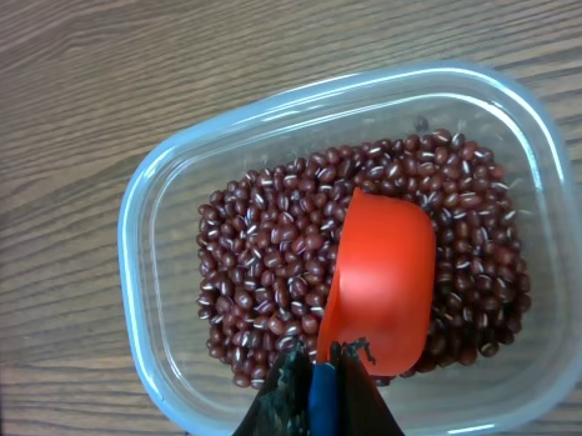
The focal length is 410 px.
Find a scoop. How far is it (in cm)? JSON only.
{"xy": [382, 280], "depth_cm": 11.9}
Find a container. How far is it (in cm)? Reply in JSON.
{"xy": [339, 100], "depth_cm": 13.4}
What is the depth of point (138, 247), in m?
0.154
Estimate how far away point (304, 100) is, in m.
0.136
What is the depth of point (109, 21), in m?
0.254
